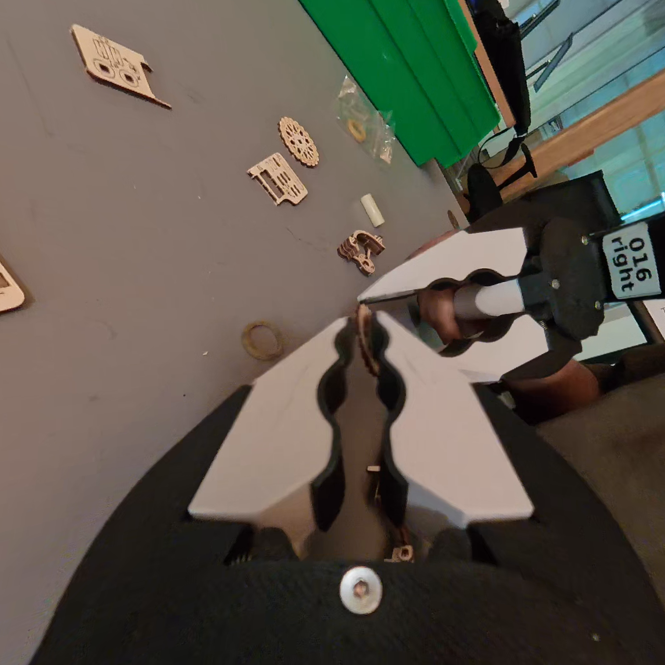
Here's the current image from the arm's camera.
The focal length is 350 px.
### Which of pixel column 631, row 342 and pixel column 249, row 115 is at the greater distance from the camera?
pixel column 631, row 342

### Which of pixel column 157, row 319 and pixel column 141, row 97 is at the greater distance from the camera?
pixel column 141, row 97

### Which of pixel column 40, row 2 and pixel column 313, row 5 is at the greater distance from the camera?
pixel column 313, row 5

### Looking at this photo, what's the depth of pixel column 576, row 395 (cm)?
32.6 cm

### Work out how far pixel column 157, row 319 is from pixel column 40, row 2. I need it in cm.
12.7 cm

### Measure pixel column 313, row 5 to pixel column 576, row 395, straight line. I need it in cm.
43.9 cm

